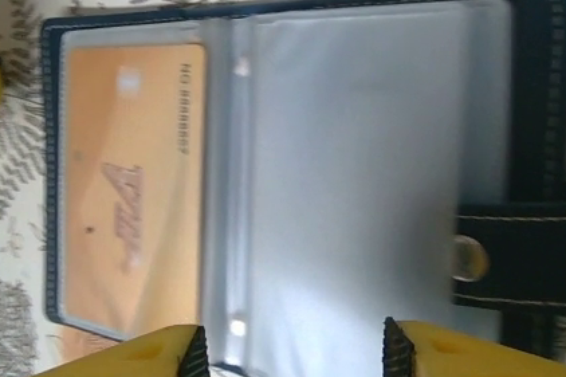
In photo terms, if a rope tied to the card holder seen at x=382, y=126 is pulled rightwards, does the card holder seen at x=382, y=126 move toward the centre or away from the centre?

away from the centre

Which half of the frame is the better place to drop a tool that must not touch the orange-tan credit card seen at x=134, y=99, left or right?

right

